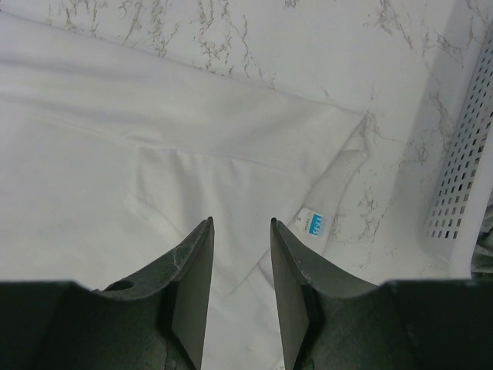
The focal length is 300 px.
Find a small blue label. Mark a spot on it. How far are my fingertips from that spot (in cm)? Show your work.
Where the fingertips would meet: at (241, 227), depth ≈ 14.9 cm
Small blue label: at (316, 227), depth ≈ 30.8 cm
Ahead = object depth - fingertip depth = 30.8 - 14.9 = 15.9 cm
Right of the fingertips ≈ 7.4 cm
Down from the fingertips ≈ 2.1 cm
Straight-line distance = √(ahead² + right² + down²) = √(15.9² + 7.4² + 2.1²) = 17.7 cm
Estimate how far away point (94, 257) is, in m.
0.303
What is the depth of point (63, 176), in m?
0.308
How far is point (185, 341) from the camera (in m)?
0.079
